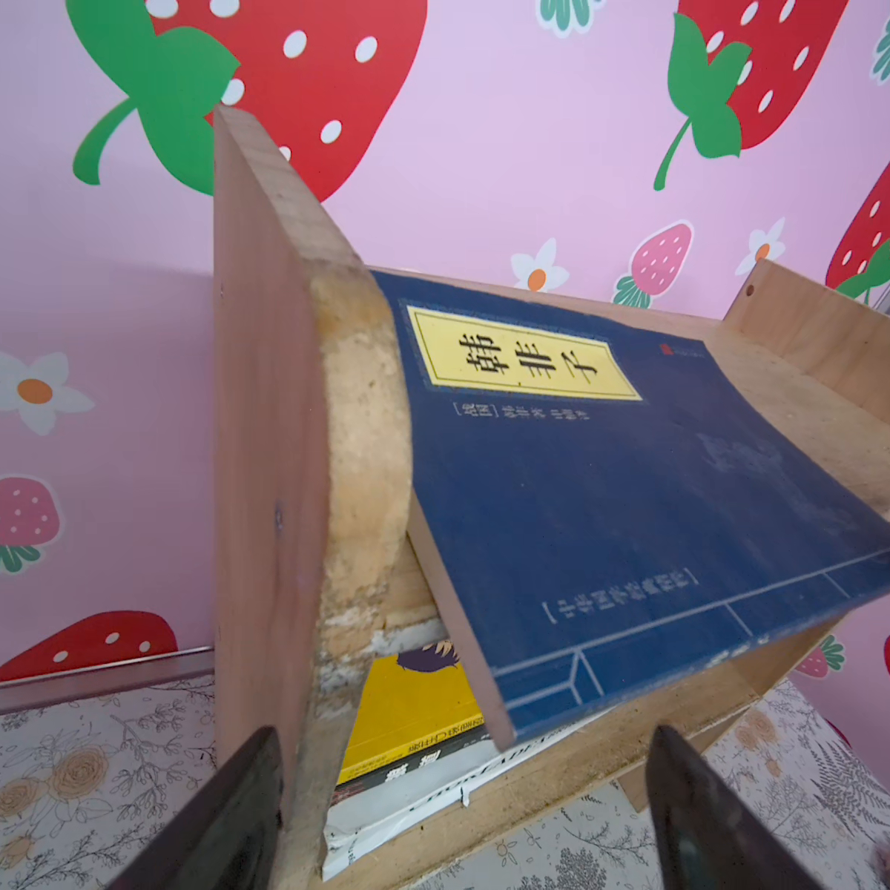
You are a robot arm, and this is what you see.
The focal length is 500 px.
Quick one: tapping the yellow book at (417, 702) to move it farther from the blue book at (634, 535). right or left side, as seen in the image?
Right
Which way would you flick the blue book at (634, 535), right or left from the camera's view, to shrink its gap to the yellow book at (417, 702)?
Left
